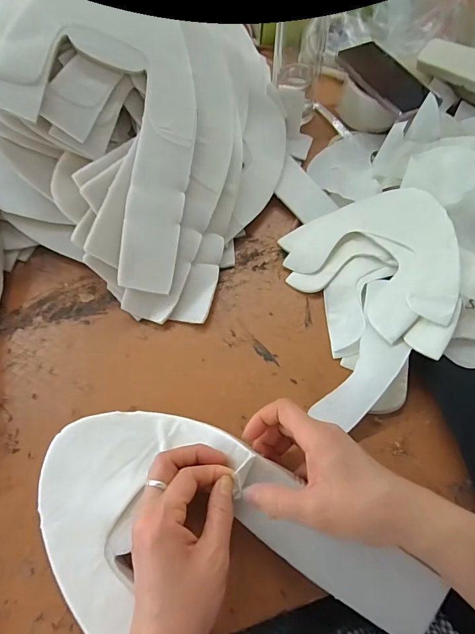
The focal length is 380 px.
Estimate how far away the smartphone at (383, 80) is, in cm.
55.2
